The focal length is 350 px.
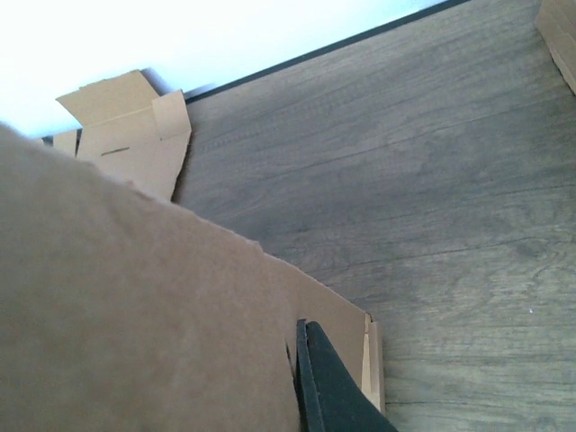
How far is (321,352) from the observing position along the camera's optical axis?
0.07m

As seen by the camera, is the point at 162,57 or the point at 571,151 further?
the point at 162,57

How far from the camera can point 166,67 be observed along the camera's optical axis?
1.648 feet

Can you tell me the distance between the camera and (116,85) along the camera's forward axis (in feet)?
1.68

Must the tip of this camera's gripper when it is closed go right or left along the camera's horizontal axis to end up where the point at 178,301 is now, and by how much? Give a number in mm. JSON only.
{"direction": "left", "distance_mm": 21}

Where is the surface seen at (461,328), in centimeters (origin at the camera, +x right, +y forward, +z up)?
(13.1, 26.1, -8.5)

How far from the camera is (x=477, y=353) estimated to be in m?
0.25

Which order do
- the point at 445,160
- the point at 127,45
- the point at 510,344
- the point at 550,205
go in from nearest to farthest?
the point at 510,344
the point at 550,205
the point at 445,160
the point at 127,45

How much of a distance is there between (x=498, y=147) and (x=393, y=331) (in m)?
0.19

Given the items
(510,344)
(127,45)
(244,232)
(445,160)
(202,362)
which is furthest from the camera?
(127,45)

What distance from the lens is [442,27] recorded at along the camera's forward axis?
0.40 meters

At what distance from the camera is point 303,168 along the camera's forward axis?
386 millimetres

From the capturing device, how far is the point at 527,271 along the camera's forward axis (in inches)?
10.23

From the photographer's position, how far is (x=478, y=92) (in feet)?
1.12

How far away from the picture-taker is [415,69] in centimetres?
38.4

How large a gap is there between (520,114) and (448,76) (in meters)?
0.09

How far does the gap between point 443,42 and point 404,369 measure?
0.34 meters

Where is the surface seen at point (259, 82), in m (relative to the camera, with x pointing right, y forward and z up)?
(-0.036, 0.480, 0.183)

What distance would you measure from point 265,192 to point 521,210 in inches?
9.52

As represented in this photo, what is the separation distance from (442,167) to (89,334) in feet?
1.08

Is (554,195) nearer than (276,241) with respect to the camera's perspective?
Yes

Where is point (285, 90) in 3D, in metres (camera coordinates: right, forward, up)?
(-0.001, 0.452, 0.162)

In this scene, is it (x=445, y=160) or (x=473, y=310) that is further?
(x=445, y=160)

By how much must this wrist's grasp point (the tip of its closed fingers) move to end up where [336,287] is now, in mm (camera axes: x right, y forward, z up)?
(43, 218, -29)

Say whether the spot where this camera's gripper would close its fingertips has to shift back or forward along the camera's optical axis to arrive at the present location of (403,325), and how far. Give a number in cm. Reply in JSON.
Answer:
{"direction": "forward", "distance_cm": 18.3}

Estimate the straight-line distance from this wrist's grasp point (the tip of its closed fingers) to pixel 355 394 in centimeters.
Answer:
3.8

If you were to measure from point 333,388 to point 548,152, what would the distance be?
0.32m
